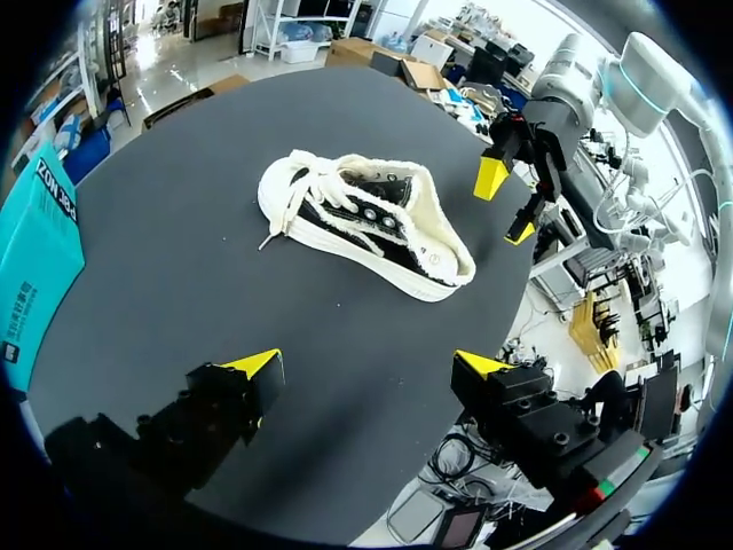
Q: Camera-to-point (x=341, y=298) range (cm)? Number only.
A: 25.0
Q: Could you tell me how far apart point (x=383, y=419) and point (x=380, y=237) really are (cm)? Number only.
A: 18.2
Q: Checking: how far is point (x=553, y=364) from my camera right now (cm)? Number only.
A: 130.8
